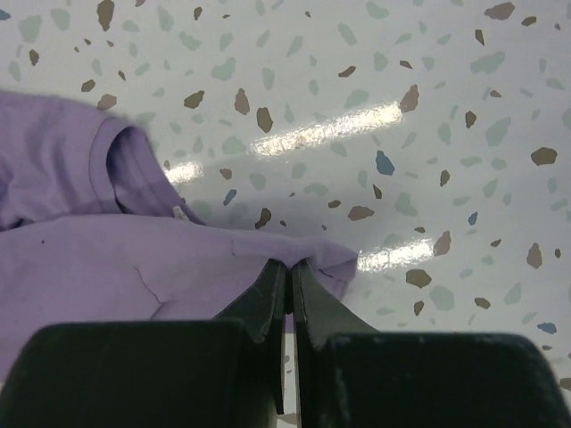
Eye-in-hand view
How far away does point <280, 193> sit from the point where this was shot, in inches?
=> 11.5 inches
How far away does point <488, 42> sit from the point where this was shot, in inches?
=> 10.3 inches
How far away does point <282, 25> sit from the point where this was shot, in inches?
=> 10.8 inches
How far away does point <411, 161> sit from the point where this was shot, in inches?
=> 11.0 inches
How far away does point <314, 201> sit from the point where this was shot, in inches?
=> 11.5 inches
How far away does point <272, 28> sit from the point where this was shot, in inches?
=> 10.8 inches
